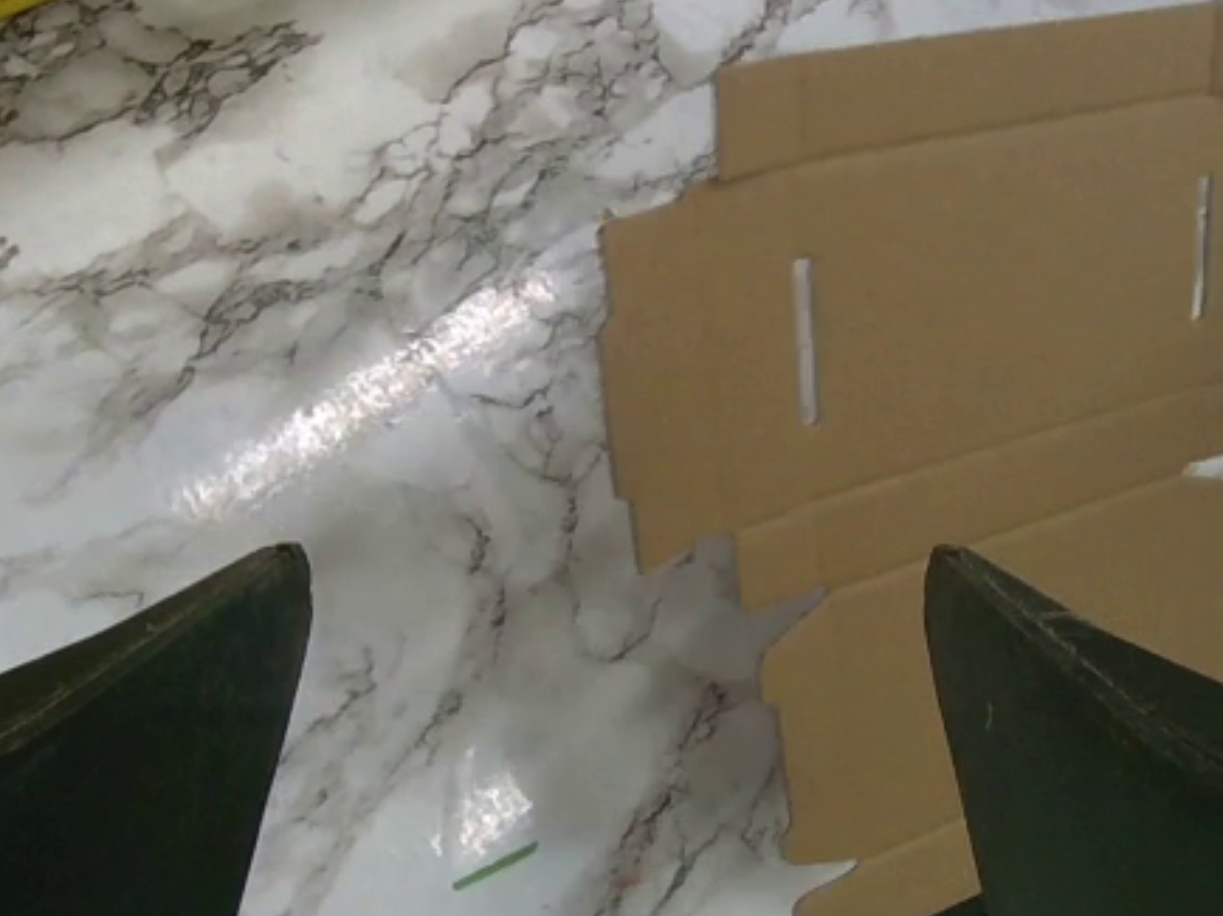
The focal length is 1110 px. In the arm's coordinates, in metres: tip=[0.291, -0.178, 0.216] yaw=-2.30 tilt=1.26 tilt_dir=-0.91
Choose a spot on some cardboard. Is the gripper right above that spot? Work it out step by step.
Cardboard: at (1035, 305)
Going straight down, the gripper lands at: (294, 703)
Gap right in the image: about 0.140 m
Gap up in the image: about 0.090 m
Image right, in the arm's axes = (cos(yaw), sin(yaw)) = (cos(-2.30), sin(-2.30)) = (-0.666, -0.746)
Image up, in the arm's axes = (-sin(yaw), cos(yaw)) = (0.746, -0.666)
Move = gap right * image right + gap up * image up = 0.140 * (-0.666, -0.746) + 0.090 * (0.746, -0.666) = (-0.026, -0.164) m
Goal = tip + move = (0.291, -0.178) + (-0.026, -0.164) = (0.265, -0.342) m
Distance to move = sqrt((-0.026)^2 + (-0.164)^2) = 0.166 m
Lined up (within 0.02 m)? 0.166 >= 0.02, so no
